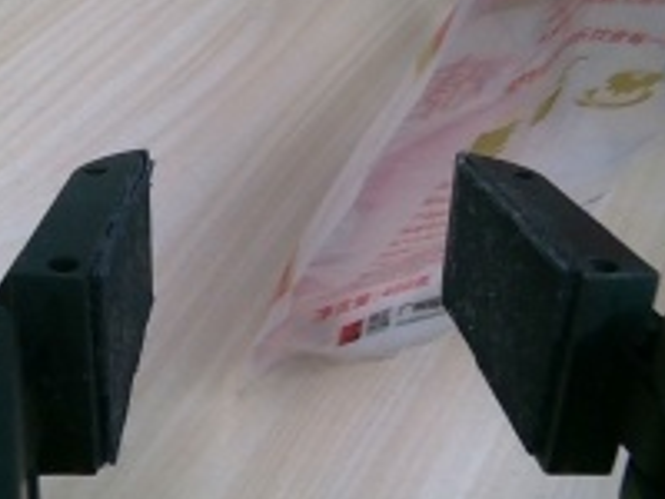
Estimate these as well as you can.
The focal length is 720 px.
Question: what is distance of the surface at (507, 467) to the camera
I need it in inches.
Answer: I'd estimate 9.1 in.

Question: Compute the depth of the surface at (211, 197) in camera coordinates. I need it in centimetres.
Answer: Maybe 24.8 cm.

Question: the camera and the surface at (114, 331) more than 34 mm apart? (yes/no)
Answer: yes

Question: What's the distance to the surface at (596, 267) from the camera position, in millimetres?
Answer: The depth is 84 mm.

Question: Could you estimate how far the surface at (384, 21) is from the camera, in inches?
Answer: I'd estimate 12.4 in.

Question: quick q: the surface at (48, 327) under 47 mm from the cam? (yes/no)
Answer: no

